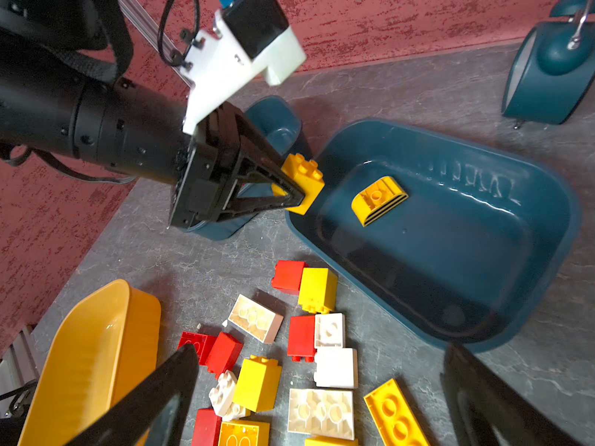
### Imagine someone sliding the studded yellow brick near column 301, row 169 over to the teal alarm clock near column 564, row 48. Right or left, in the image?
Right

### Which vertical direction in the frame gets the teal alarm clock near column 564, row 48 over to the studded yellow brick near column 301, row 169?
Down

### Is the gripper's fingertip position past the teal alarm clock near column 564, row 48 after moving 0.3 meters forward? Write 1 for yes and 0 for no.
1

